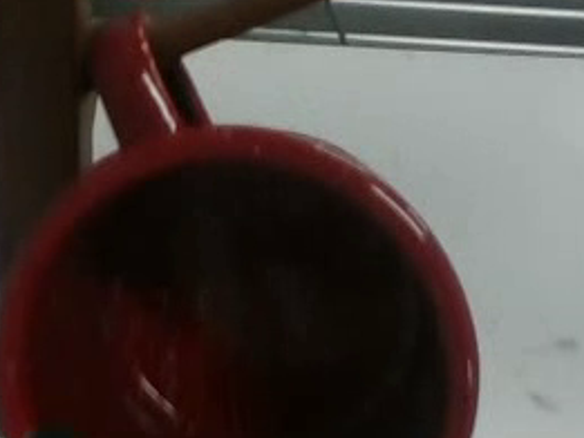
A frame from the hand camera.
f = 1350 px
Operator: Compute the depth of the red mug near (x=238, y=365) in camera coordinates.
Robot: About 342 millimetres from the camera.
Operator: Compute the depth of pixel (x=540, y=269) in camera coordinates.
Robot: About 678 millimetres from the camera.
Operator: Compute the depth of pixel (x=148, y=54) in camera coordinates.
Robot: About 292 millimetres from the camera.
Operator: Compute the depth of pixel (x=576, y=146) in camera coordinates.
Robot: About 757 millimetres from the camera.
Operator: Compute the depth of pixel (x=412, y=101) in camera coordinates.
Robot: About 776 millimetres from the camera.
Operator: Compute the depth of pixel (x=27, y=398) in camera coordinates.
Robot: About 280 millimetres from the camera.
